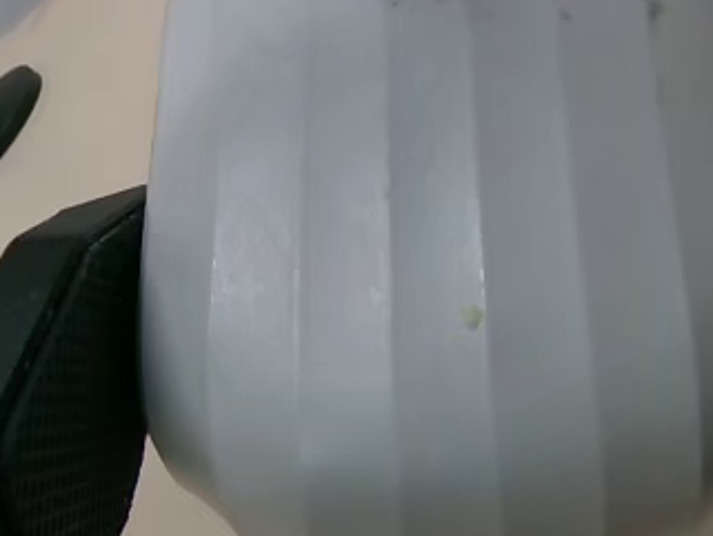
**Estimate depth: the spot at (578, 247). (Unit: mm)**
Around 69 millimetres.

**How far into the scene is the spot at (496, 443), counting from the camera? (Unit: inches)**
About 2.6 inches.

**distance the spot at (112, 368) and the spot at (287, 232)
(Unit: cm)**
Roughly 2.2 centimetres in a straight line.

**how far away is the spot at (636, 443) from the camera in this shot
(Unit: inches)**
Estimated at 2.6 inches.

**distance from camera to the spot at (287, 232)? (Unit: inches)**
2.9 inches, roughly.

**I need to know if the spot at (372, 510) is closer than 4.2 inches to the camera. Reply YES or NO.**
YES

